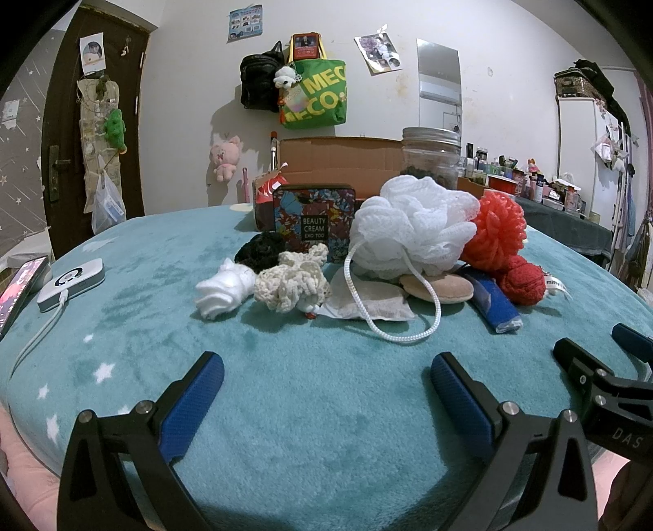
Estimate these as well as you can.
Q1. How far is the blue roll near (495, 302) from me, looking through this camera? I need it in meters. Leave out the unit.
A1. 0.136

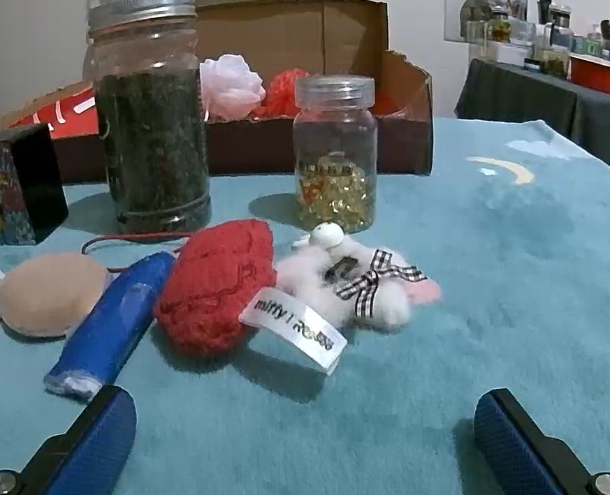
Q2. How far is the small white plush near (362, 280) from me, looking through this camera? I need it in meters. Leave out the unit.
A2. 0.155

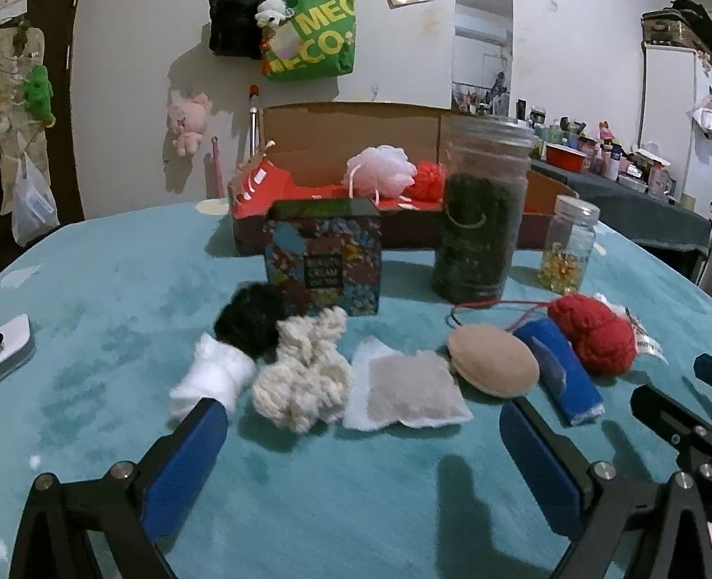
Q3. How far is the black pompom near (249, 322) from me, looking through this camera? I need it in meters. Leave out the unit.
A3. 0.152

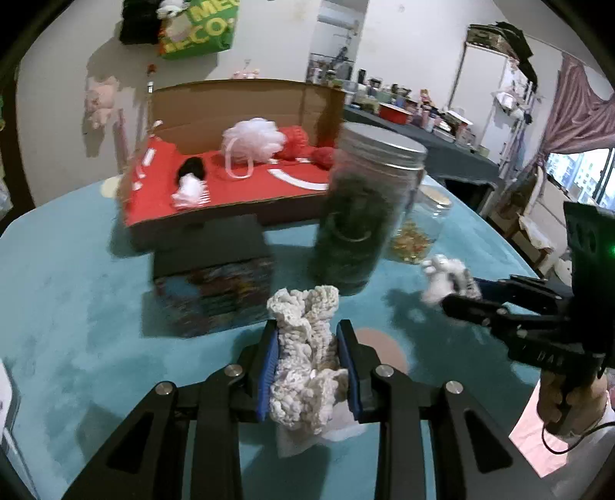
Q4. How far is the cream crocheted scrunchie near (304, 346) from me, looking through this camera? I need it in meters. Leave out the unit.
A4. 0.106

